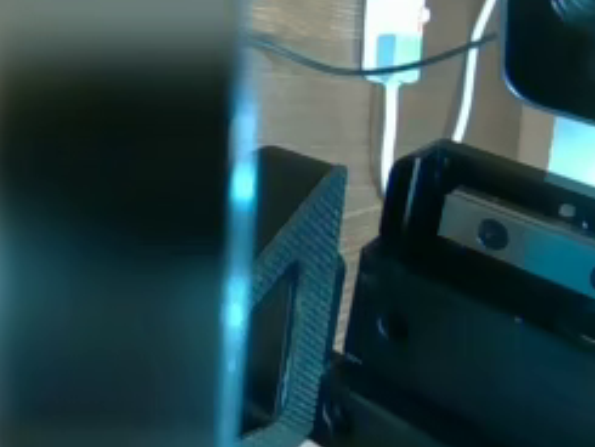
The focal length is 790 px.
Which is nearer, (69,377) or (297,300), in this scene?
(69,377)

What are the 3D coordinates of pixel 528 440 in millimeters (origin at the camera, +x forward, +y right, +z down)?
(155, 41, 40)

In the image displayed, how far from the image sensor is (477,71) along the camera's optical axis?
2.467 feet

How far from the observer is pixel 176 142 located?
47 mm

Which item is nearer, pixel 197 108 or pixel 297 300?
pixel 197 108

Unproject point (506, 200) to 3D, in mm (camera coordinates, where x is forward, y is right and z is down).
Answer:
(156, 37, -4)

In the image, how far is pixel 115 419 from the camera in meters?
0.05

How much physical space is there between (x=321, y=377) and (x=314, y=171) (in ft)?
0.16

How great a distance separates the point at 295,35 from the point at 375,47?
4.24 inches

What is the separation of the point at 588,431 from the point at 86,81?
0.418 ft

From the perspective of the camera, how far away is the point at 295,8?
467 millimetres

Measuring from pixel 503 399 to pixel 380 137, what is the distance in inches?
17.53

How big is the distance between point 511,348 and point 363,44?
42.2cm

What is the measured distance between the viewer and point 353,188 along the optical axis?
565mm

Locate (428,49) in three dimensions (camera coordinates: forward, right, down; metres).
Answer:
(0.651, 0.099, -0.137)

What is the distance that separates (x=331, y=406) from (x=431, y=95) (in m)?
0.52

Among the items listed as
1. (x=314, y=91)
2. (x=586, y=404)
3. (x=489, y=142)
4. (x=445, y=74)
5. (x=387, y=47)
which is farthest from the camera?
(x=489, y=142)

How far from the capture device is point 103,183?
0.05 m

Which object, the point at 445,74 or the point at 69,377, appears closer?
the point at 69,377

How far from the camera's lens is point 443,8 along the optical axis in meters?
0.67

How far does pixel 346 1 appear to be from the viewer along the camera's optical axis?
52.1cm

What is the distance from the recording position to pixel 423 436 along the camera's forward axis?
0.527 ft

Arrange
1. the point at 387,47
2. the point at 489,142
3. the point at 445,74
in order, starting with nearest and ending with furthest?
1. the point at 387,47
2. the point at 445,74
3. the point at 489,142
